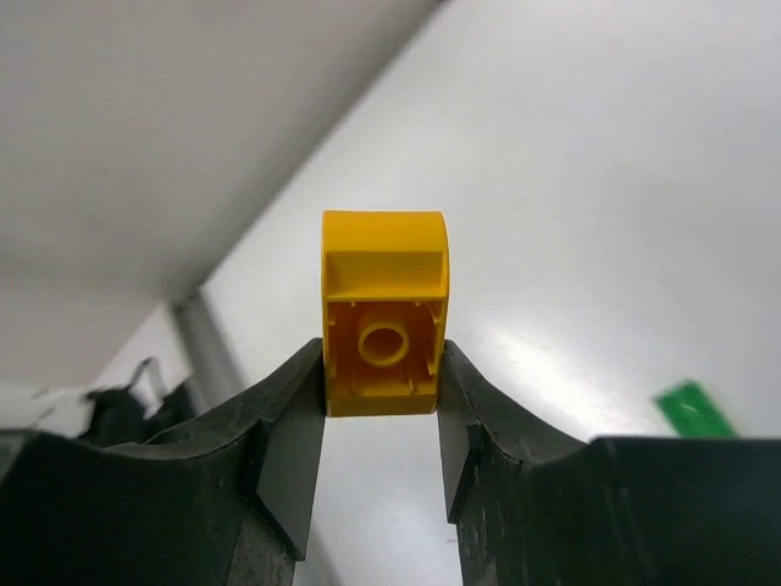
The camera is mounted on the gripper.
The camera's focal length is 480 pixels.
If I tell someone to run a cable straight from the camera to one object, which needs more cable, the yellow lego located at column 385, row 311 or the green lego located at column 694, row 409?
the green lego
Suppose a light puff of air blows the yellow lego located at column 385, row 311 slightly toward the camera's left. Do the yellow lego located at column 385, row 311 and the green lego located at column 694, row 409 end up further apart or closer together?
further apart
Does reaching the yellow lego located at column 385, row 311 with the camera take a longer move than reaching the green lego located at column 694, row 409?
no
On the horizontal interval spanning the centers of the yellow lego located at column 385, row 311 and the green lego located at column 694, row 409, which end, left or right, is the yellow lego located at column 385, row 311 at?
left
